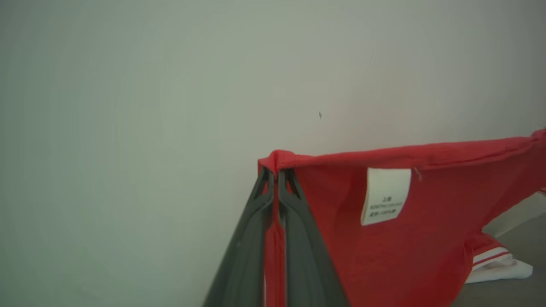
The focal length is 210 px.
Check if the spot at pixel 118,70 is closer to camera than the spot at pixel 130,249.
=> Yes.
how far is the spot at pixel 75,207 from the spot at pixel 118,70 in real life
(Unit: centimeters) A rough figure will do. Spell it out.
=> Seventeen centimetres.
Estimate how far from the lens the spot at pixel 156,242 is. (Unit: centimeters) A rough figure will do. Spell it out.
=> Twenty-seven centimetres.
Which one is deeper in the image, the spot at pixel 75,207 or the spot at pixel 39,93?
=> The spot at pixel 75,207.
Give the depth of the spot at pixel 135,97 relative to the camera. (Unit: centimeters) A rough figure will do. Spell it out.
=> Twenty-two centimetres.
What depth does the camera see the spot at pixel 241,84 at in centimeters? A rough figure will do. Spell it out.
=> Twenty-five centimetres.
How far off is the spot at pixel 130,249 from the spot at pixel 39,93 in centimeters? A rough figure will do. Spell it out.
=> Twenty-one centimetres.
